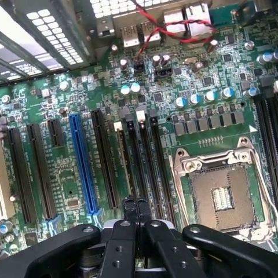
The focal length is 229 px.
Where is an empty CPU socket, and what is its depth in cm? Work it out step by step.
Location: (218, 193)
Edge pixels: (217, 169), (228, 230)
Span in the image = √((228 - 217)² + (230 - 169)²) = 62 px
Real span ≈ 5.6 cm
Depth = focal length × real span / span in the image = 229 × 5.6 / 62 = 20.7 cm
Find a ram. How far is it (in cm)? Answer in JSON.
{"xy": [126, 161], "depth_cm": 20.7}
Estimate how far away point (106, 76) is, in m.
0.21
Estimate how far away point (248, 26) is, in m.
0.20
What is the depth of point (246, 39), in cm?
20.1
